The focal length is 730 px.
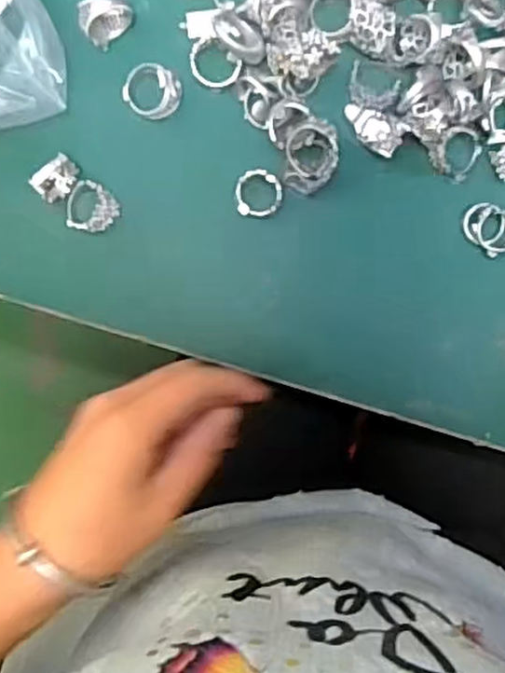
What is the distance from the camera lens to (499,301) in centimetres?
34.8

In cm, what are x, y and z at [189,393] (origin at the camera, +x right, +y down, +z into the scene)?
(-2.7, 2.5, 32.0)

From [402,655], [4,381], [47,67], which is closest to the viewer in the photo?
[402,655]

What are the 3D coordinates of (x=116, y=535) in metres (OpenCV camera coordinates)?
(-0.055, 0.081, 0.299)

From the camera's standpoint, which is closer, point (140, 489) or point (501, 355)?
point (140, 489)

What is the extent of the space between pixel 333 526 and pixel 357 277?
133 mm

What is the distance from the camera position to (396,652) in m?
0.239

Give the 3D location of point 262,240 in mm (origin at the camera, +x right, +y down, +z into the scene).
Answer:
(5, -47, 358)

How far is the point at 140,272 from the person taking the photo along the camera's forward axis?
1.191 feet

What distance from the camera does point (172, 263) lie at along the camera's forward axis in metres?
0.363

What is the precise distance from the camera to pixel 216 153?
0.356 m

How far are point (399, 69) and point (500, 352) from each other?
0.144 meters

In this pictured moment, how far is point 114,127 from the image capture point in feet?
1.176

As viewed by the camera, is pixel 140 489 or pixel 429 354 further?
pixel 429 354

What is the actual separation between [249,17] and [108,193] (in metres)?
0.105

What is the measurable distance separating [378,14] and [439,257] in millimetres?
114

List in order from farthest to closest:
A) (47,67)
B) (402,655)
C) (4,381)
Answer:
(4,381)
(47,67)
(402,655)

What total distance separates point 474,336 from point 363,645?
0.166m

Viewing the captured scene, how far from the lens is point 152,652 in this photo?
22.4 cm

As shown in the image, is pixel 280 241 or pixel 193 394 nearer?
pixel 193 394

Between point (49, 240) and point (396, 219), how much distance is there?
0.168 m

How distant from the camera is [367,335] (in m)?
0.358

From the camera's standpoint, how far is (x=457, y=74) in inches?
13.61
